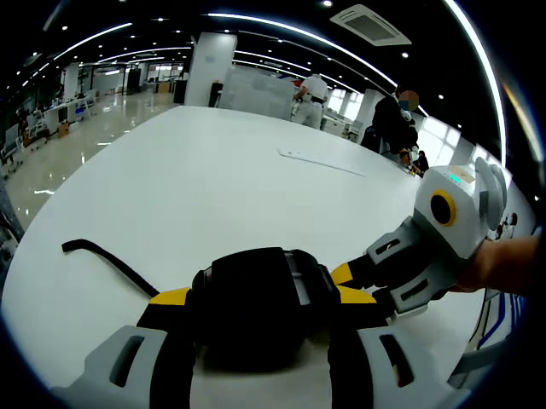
Q1. What's the camera-distance offset of the spot at column 392, row 155 beyond the spot at column 363, row 236? Answer in a sentence.
A1. From the camera, the spot at column 392, row 155 is more distant than the spot at column 363, row 236 by 92.4 cm.

Q2. The spot at column 332, row 102 or the rounded black tape measure located at column 255, row 278, which one's closer? Answer in a sentence.
A2. Between the rounded black tape measure located at column 255, row 278 and the spot at column 332, row 102, the one more in the foreground is the rounded black tape measure located at column 255, row 278.

Q3. how far apart the rounded black tape measure located at column 255, row 278 and the spot at column 292, row 135
Answer in a sentence.
A3. The rounded black tape measure located at column 255, row 278 and the spot at column 292, row 135 are 68.9 cm apart.

Q4. The spot at column 332, row 250 — depth? Answer in a sentence.
A4. The spot at column 332, row 250 appears at a camera distance of 22.0 cm.

